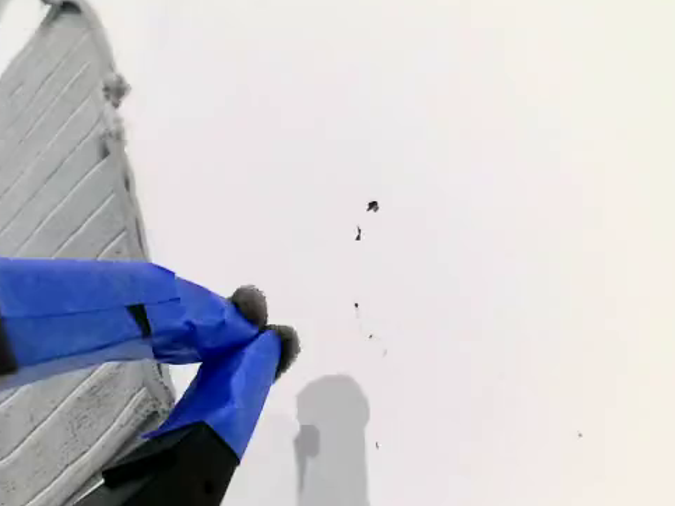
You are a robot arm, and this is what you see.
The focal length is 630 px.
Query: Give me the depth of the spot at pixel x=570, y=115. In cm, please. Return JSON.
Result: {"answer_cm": 14.4}
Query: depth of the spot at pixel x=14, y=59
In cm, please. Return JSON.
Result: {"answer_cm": 40.6}
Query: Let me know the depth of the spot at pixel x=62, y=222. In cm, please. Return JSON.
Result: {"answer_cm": 27.0}
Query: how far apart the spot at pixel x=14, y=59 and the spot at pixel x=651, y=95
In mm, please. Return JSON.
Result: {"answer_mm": 396}
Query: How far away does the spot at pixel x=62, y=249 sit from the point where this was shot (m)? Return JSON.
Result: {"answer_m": 0.261}
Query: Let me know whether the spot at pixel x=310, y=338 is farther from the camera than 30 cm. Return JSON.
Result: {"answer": false}
